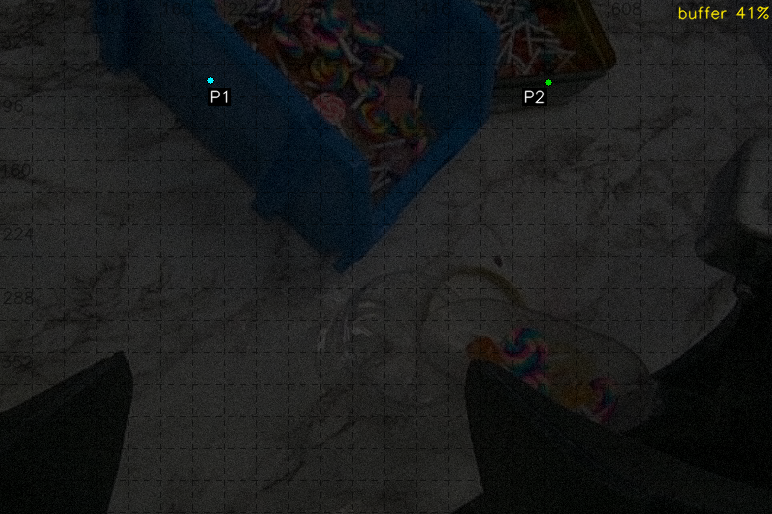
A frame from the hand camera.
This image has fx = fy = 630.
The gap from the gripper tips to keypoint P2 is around 0.419 meters.
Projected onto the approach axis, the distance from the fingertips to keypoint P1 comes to 0.234 meters.
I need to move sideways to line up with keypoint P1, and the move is 0.057 meters left.
